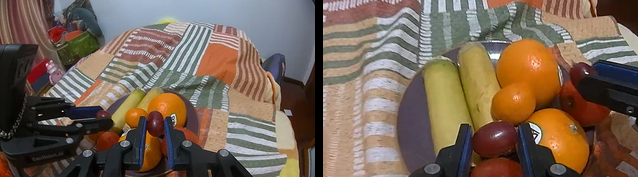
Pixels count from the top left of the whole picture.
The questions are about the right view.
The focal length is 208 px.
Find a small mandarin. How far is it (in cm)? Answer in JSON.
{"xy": [513, 102], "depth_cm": 14.8}
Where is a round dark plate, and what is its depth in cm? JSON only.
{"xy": [415, 123], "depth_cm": 17.8}
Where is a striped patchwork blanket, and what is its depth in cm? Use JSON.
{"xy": [360, 27], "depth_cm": 24.7}
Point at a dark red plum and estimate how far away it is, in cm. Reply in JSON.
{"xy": [495, 138], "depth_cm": 11.4}
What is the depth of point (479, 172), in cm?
13.5
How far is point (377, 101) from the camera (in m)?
0.173
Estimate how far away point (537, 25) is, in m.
0.330
